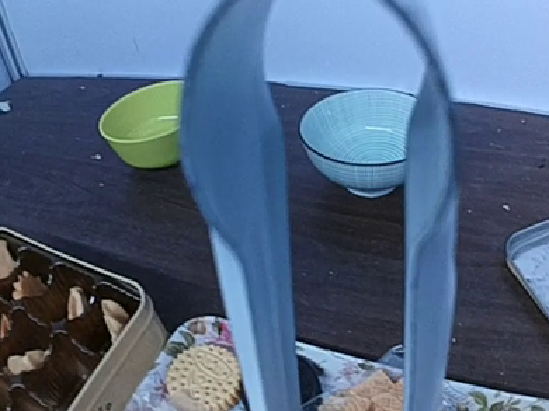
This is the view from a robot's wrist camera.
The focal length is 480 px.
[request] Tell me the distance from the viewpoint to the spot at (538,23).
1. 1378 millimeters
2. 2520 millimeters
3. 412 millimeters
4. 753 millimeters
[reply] 3
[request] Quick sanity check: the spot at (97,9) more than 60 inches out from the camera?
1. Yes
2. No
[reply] 2
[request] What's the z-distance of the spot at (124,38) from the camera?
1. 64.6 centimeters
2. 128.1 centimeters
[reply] 1
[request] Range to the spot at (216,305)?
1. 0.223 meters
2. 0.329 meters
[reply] 2
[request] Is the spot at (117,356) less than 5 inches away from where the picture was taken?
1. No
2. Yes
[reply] 1
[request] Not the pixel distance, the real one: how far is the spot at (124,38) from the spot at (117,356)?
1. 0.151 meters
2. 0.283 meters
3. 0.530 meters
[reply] 3
